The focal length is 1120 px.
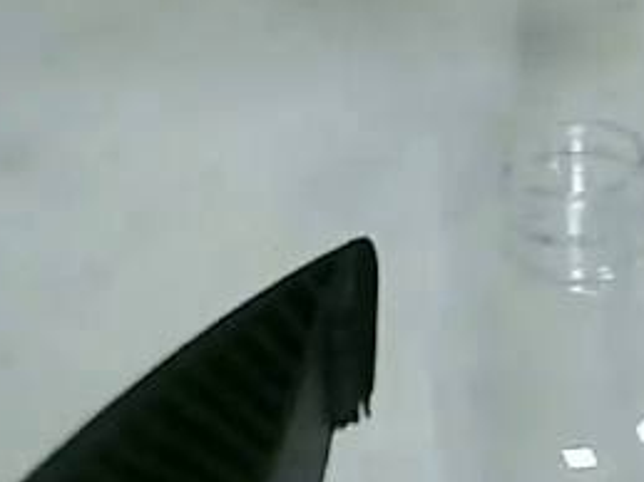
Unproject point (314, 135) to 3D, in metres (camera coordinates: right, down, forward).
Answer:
(-0.001, -0.016, 0.168)

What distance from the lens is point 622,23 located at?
153mm

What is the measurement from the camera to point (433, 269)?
177 millimetres

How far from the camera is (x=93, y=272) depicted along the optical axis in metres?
0.18

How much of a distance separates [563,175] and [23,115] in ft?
0.26

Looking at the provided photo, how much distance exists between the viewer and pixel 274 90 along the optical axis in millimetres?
165

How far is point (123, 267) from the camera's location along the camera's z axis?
0.18 metres

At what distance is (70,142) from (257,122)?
2.8 centimetres

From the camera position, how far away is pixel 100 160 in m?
0.17

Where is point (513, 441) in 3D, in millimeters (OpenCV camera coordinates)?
(33, 35, 194)

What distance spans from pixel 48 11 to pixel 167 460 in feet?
0.28

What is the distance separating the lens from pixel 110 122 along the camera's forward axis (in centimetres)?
17.1

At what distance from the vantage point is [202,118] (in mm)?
168

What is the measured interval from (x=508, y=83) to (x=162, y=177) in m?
0.05

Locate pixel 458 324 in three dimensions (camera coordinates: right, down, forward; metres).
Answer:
(0.022, 0.014, 0.182)

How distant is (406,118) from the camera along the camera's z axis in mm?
165

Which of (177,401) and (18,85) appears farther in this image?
(18,85)

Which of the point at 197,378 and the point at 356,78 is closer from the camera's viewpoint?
the point at 197,378

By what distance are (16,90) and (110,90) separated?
0.045ft

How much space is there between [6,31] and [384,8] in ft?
0.18
